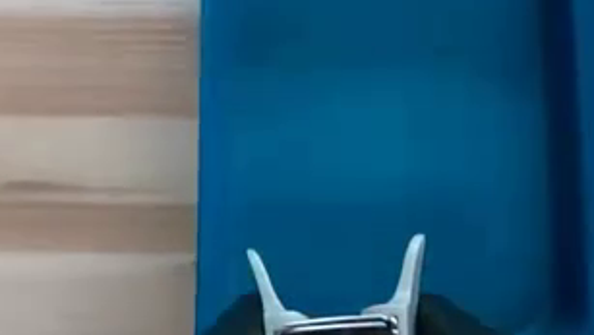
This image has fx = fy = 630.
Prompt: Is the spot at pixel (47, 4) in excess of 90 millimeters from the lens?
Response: yes

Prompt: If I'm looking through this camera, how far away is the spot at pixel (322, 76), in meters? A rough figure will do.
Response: Somewhere near 0.22 meters.

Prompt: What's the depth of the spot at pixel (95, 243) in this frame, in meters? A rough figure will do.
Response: The camera is 0.20 meters from the spot at pixel (95, 243).

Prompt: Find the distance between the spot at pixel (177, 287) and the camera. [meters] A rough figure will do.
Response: Looks like 0.21 meters.

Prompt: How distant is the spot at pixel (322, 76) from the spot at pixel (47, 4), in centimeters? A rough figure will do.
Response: Roughly 10 centimeters in a straight line.

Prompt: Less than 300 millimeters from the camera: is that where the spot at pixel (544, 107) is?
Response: yes

